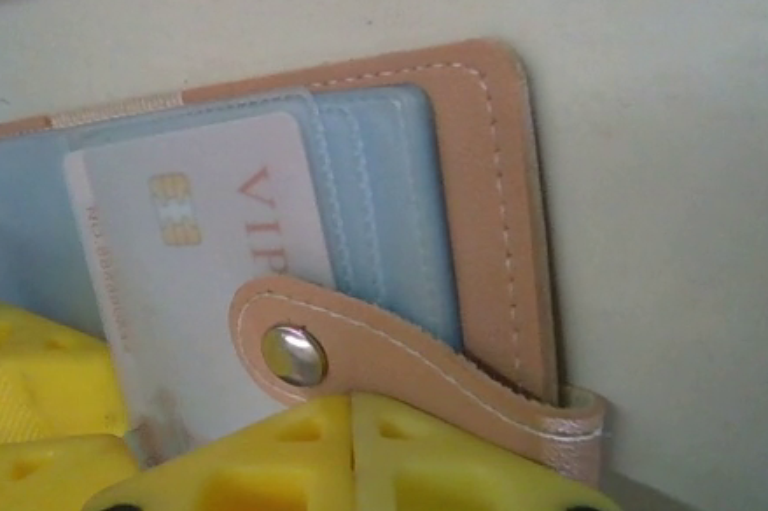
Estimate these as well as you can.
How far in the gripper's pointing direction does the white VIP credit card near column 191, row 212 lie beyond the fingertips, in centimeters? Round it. 2
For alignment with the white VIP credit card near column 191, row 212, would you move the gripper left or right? left
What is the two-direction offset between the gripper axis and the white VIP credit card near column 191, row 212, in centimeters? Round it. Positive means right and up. -2, 2
